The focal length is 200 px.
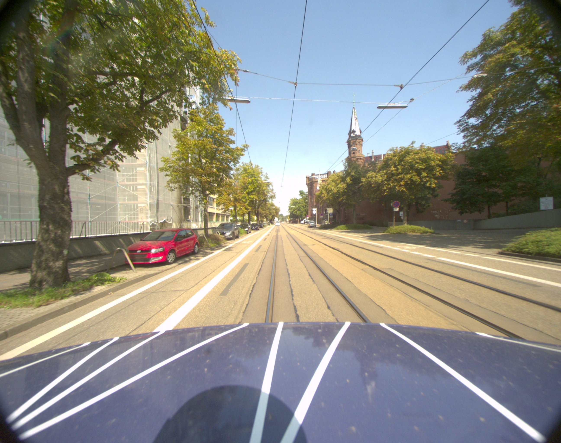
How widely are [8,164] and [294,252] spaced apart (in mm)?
19354

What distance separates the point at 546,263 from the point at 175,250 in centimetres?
1311

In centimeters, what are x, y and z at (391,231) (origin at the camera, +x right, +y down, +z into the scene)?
(1065, 78, 1916)

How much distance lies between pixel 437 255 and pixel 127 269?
11861 millimetres

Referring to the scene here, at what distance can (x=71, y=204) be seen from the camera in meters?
15.7

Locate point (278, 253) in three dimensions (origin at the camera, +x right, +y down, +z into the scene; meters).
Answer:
(-0.16, 1.53, 10.11)

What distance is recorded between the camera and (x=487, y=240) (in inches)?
465

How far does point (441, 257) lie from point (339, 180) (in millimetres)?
25003

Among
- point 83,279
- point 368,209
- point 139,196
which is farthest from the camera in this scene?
point 368,209

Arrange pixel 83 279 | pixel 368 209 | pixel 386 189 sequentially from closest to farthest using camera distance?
pixel 83 279 < pixel 386 189 < pixel 368 209

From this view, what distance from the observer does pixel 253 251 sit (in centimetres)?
1121

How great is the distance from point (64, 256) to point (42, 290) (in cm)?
76

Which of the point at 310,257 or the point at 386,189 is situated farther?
the point at 386,189

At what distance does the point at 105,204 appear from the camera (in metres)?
18.8

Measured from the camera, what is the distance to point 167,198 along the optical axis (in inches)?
1039

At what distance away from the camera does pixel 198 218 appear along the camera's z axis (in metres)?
33.1

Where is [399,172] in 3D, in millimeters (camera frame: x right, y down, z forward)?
(10346, -4448, 17232)

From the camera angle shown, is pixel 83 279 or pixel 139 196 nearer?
pixel 83 279

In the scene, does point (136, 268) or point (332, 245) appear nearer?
point (136, 268)

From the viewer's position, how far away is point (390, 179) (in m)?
18.4

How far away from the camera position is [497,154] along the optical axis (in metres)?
22.3

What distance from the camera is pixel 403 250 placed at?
982 centimetres

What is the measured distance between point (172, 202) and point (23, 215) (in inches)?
514
